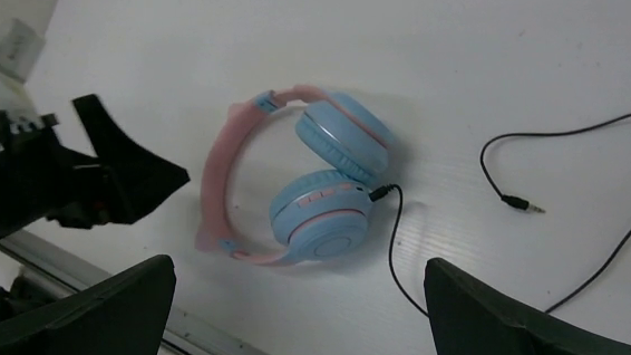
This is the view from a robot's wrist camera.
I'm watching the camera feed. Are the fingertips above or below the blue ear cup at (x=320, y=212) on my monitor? In the camera image, the fingertips are below the blue ear cup at (x=320, y=212).
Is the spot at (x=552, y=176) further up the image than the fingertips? Yes.
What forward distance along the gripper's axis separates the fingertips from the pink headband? The pink headband: 18.9 cm.
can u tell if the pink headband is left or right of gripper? Going by the photo, left.
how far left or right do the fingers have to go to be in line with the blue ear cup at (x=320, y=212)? 1.0 cm right, more or less.
